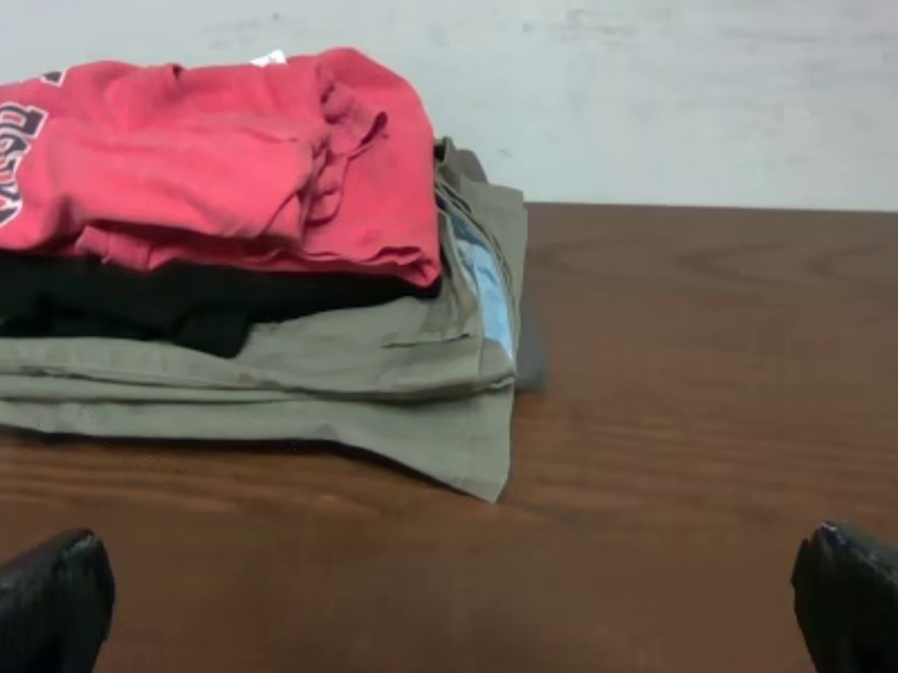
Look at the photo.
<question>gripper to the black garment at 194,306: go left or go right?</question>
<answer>Left.</answer>
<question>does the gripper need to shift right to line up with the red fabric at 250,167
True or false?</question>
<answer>False.</answer>
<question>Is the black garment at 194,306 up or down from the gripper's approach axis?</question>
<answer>Down.</answer>
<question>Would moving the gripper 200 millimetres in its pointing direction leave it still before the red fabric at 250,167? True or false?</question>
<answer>True.</answer>
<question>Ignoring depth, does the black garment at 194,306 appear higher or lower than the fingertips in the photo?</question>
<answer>Higher.</answer>
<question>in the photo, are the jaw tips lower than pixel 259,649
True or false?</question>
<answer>False.</answer>
